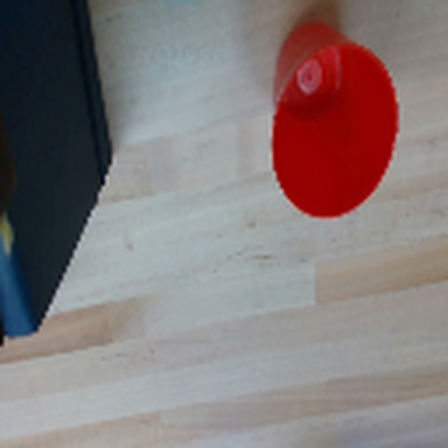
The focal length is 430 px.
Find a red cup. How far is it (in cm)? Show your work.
Position in the image: (337, 120)
Edge pixels: (274, 119), (397, 119)
Apparent span = 397 - 274 = 123 px
Actual span ≈ 8.7 cm
Depth = focal length × actual span / apparent span = 430 × 8.7 / 123 = 30.4 cm
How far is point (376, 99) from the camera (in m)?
0.287
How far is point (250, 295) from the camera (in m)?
0.391
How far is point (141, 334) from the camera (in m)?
0.403
